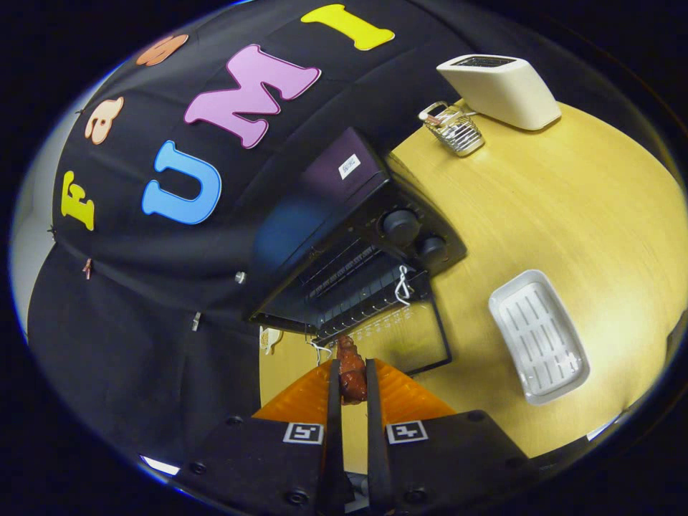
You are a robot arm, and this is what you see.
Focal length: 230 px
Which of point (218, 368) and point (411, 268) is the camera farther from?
point (218, 368)
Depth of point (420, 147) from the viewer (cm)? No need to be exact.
around 53 cm
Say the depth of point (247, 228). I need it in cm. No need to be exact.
around 84 cm
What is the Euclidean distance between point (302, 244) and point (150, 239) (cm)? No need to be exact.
around 91 cm
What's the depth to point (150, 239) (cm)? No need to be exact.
around 74 cm
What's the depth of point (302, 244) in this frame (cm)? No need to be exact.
around 27 cm
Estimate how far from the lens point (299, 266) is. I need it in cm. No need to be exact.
around 28 cm
